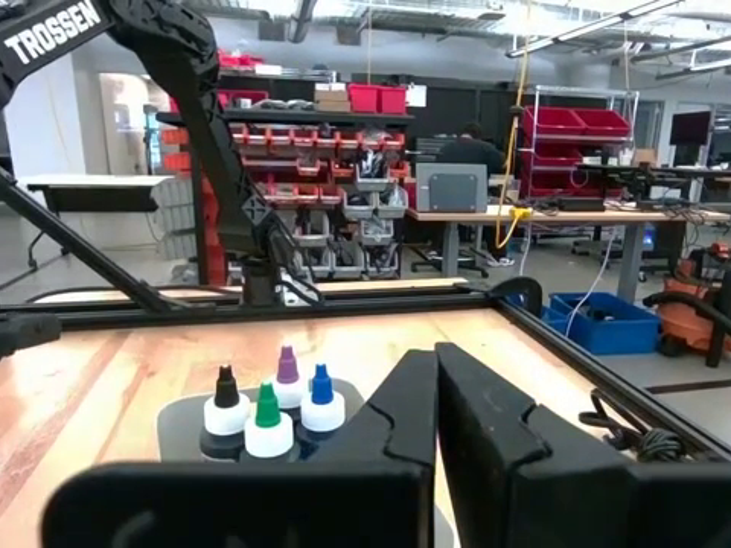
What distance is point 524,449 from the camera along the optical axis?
59mm

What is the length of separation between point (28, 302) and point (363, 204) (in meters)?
1.655

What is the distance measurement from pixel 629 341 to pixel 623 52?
3.627 meters

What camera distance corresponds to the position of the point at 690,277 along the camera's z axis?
2.539 metres

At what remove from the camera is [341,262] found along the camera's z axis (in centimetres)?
236.7

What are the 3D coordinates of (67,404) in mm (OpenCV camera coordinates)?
(-292, 128, 492)

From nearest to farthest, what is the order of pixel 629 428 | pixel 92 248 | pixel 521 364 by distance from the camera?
pixel 629 428
pixel 521 364
pixel 92 248

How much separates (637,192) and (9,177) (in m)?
3.690

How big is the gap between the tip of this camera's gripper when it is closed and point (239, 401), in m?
0.225

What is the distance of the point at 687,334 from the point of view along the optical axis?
248.1cm

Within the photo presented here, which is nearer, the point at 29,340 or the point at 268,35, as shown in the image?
the point at 29,340

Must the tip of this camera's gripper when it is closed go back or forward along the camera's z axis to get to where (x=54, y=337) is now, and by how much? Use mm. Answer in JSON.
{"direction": "forward", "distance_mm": 263}

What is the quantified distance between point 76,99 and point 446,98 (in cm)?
330.3

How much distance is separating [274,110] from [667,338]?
91.44 inches

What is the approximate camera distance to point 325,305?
0.735 meters

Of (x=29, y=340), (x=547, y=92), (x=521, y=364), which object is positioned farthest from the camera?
(x=547, y=92)

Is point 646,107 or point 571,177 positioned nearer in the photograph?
point 571,177

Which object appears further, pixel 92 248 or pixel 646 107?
pixel 646 107

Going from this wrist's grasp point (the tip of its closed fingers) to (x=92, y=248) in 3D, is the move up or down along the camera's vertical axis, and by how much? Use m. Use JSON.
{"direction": "up", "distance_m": 0.052}

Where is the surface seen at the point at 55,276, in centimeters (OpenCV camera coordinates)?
(-199.2, 1.5, 323.9)

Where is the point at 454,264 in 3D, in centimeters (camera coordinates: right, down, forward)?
(48.1, -5.3, 264.0)

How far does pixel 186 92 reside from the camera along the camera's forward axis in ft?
1.838

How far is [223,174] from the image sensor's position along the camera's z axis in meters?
0.625

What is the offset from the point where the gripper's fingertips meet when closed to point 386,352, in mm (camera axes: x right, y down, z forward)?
(11, 79, 509)

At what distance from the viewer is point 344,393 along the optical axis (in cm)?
35.0

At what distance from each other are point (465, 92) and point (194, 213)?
322.7cm

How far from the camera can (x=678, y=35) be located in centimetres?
472.3
